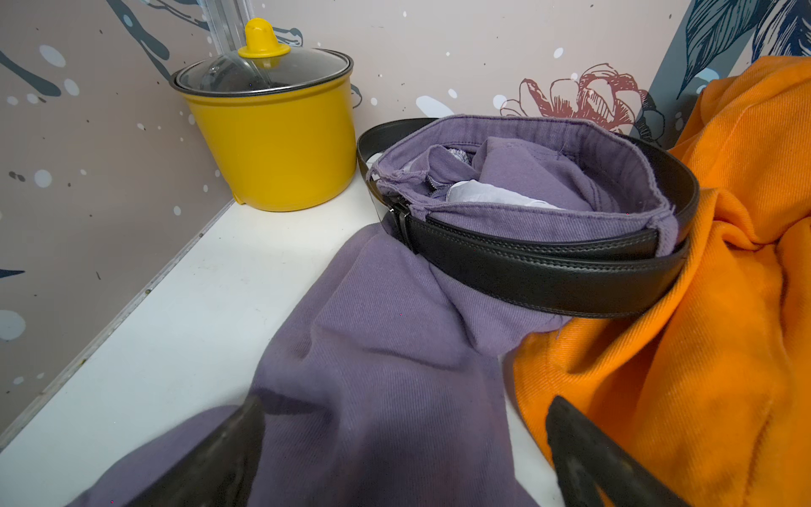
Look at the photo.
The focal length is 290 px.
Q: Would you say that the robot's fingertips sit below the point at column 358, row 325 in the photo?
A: yes
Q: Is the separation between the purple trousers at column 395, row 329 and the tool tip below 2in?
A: no
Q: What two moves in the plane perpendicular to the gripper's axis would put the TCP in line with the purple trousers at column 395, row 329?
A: left 0.2in / down 1.4in
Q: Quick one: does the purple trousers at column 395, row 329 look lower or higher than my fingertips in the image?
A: higher
